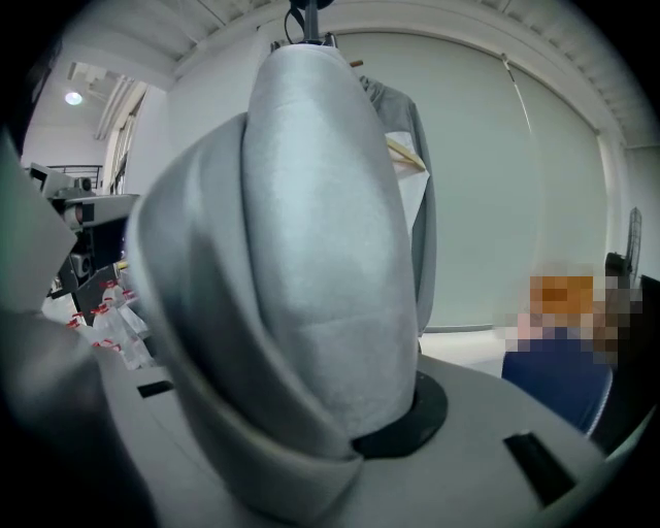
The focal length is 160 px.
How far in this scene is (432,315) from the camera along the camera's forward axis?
2.651ft

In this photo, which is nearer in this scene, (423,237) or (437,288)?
(423,237)

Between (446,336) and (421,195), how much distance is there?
3.228 feet

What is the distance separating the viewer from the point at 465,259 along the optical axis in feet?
2.301

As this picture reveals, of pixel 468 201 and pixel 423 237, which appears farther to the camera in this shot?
pixel 468 201

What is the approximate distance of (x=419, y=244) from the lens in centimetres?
33.7

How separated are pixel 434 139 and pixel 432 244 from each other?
0.719 meters

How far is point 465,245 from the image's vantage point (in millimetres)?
686

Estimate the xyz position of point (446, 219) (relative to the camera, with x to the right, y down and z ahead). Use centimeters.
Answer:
(59.5, -23.0, 67.8)

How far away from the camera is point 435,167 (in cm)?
63.1

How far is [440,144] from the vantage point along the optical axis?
0.592 meters

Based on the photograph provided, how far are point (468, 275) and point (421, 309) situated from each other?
654mm

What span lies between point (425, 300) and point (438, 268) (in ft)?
1.680

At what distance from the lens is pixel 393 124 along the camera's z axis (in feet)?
0.974

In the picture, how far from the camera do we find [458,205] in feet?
2.131

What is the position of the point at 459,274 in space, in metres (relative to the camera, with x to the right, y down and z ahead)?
(0.724, 0.062, 0.726)
